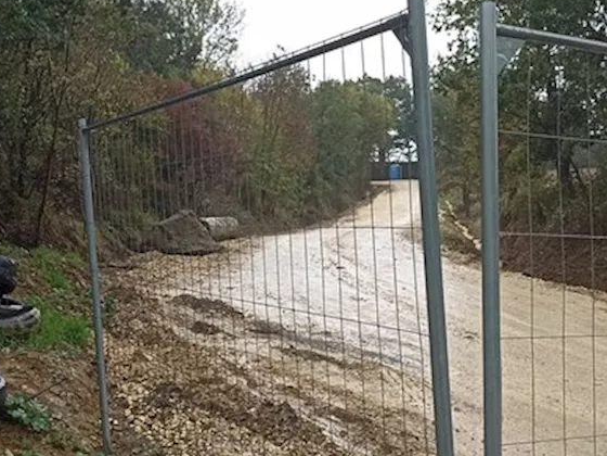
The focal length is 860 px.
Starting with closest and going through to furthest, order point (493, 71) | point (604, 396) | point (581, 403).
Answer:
1. point (493, 71)
2. point (604, 396)
3. point (581, 403)

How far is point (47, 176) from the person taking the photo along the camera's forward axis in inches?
507

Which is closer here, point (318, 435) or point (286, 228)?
point (286, 228)

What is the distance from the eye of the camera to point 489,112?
193 centimetres

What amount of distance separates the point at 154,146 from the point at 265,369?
1.22 meters

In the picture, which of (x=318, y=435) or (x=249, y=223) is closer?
(x=249, y=223)

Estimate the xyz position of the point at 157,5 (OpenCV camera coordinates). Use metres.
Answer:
(-4.78, -7.27, 27.63)

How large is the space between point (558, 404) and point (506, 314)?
323 centimetres

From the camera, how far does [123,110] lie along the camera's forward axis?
12925 millimetres

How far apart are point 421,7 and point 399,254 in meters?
0.74

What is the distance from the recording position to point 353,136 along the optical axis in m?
2.60

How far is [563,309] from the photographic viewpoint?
2461 millimetres

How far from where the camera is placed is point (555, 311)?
8.22 ft

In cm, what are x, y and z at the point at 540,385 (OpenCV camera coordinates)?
(146, 97, 537)

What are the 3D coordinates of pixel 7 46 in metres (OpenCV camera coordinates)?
(-3.99, -2.44, 11.35)

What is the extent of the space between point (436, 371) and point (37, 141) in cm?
1175

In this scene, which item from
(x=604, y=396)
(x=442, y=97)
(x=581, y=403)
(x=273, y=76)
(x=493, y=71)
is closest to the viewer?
(x=493, y=71)

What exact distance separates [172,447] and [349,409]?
3.23 feet

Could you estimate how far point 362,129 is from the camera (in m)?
2.51

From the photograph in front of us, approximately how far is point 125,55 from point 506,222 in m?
13.3

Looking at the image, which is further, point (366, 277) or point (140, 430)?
point (140, 430)

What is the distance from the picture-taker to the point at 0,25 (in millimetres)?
9950

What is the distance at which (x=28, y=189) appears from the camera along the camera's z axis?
1303 centimetres
